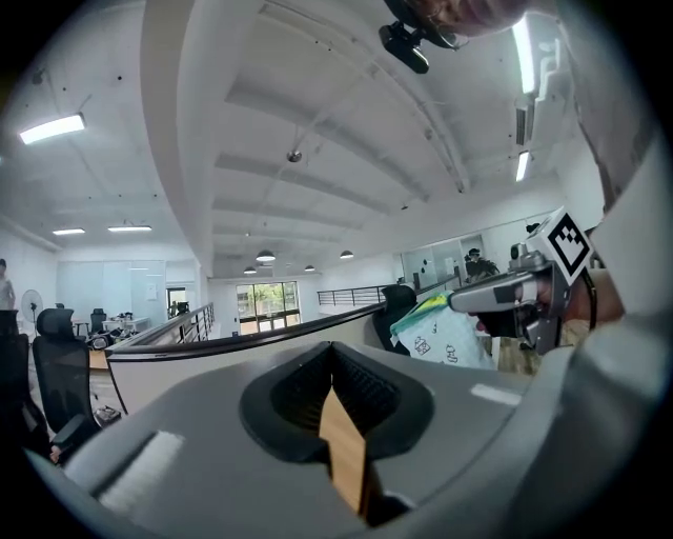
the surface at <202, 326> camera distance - 2.89 meters
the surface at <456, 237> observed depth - 4.21 meters
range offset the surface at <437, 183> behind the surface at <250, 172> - 1.06 meters
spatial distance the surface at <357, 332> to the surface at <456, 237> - 5.16 meters
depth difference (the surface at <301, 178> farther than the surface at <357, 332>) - 2.53 meters
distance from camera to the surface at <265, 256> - 4.14 meters
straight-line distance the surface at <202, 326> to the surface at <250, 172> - 3.56 meters
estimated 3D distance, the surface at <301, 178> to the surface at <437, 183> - 3.84 meters
